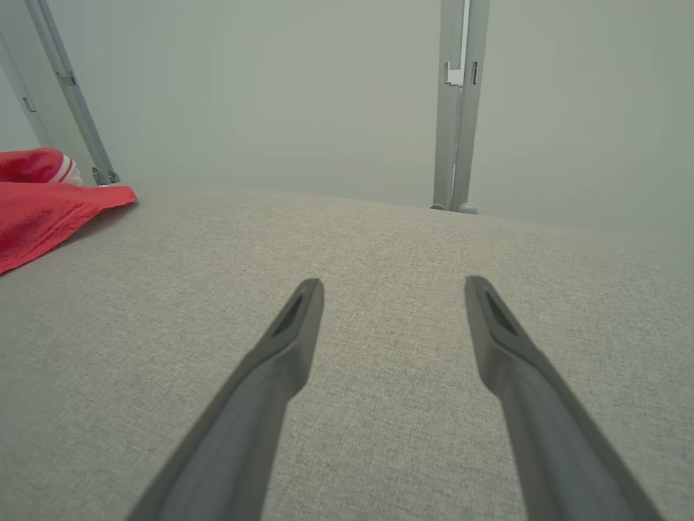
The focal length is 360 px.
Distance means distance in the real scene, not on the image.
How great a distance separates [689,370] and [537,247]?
0.147 metres

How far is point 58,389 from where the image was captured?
23.0cm

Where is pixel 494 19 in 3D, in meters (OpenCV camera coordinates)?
(0.210, -0.343, 0.480)

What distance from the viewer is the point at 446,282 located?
0.278 metres

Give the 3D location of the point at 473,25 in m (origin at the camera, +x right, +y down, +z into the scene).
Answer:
(0.183, -0.342, 0.494)

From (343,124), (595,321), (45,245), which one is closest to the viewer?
(595,321)

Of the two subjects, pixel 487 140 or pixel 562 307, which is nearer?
pixel 562 307

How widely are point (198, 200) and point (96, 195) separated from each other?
106mm

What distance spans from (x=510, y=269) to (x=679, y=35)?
434mm

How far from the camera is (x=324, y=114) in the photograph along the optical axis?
0.654m

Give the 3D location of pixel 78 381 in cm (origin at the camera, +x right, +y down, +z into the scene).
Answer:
(-16.8, 7.6, 23.4)

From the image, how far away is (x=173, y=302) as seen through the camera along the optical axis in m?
0.287

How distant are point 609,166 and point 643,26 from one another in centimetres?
19.2

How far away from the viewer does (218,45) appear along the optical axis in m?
0.661

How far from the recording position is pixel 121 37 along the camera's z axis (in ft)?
2.386

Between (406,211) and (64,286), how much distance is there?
12.87 inches

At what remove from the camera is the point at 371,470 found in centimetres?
17.1

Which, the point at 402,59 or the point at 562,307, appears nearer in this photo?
the point at 562,307

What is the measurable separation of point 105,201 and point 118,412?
294mm

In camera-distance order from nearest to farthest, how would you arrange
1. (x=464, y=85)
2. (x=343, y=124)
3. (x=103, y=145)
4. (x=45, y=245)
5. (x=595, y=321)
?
(x=595, y=321) < (x=45, y=245) < (x=464, y=85) < (x=343, y=124) < (x=103, y=145)

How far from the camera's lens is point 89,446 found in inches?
7.78

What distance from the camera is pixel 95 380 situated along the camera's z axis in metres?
0.233

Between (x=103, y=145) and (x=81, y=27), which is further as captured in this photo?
(x=103, y=145)
